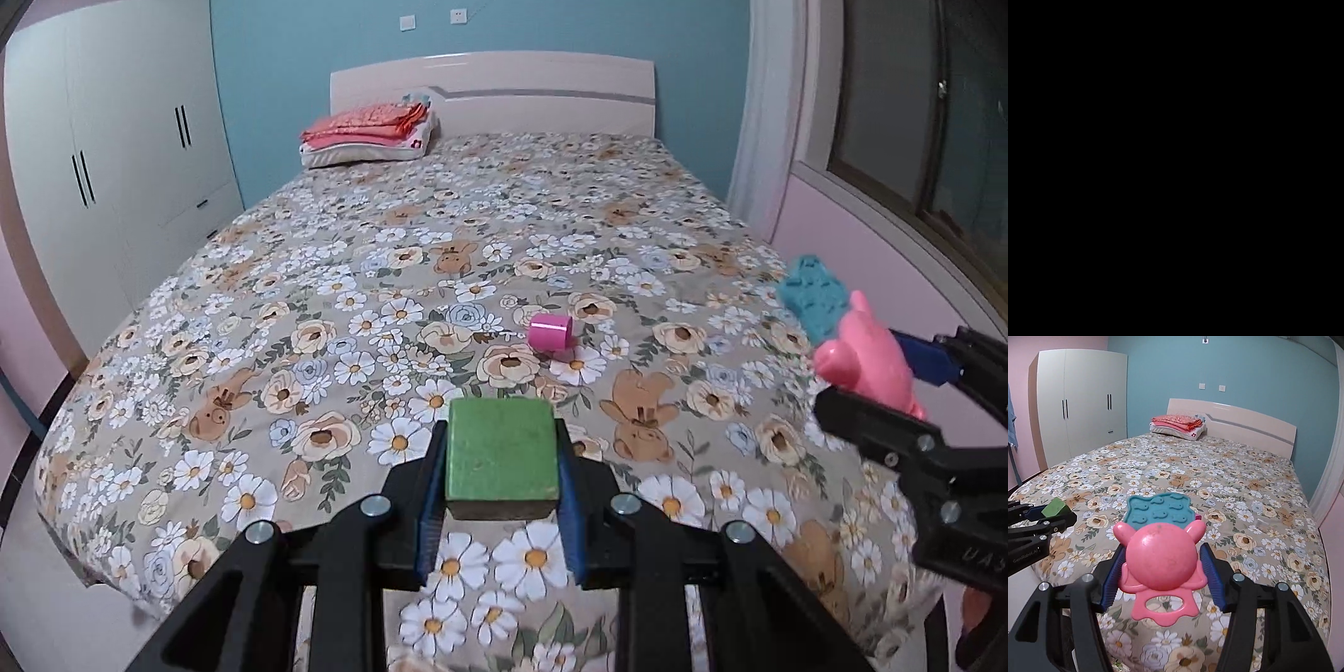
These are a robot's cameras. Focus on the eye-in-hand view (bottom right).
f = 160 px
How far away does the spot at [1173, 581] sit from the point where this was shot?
8.8 cm

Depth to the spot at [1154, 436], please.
170.9 cm

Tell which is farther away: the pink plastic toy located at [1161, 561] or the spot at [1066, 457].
The spot at [1066, 457]

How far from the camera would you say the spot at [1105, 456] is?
113.3 cm

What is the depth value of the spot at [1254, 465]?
121.6 cm

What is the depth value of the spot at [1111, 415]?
214.5 cm

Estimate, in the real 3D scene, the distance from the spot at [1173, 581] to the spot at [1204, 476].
87.4 cm

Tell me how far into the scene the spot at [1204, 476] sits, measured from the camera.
91.9 cm

